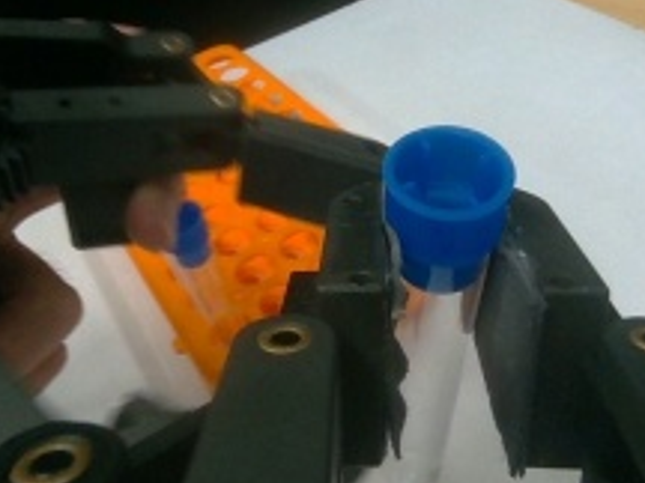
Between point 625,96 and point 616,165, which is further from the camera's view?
point 625,96

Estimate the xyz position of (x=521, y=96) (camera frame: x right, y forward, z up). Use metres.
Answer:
(0.132, 0.417, 0.096)

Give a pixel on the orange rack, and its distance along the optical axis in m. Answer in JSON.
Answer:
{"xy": [270, 242], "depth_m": 0.294}

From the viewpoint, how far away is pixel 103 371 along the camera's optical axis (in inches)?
12.71

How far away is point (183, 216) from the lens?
0.212m

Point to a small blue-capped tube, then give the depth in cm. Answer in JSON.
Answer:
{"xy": [192, 242], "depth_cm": 21.3}

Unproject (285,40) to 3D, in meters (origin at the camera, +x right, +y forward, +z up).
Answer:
(-0.030, 0.531, 0.167)

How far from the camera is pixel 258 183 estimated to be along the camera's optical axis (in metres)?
0.152

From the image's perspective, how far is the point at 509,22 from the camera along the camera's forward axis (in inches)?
19.19

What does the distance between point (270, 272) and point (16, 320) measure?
131 millimetres

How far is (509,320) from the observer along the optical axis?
0.271 ft

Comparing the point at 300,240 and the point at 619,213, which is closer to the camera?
the point at 300,240

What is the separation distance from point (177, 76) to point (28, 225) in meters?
0.294

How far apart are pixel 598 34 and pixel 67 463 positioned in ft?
1.587

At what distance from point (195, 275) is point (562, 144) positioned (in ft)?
0.813

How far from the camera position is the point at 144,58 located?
6.17 inches

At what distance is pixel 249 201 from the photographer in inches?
6.20

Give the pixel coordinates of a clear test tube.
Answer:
(425,398)

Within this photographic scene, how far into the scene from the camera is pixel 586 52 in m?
0.440

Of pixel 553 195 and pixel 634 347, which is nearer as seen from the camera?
pixel 634 347
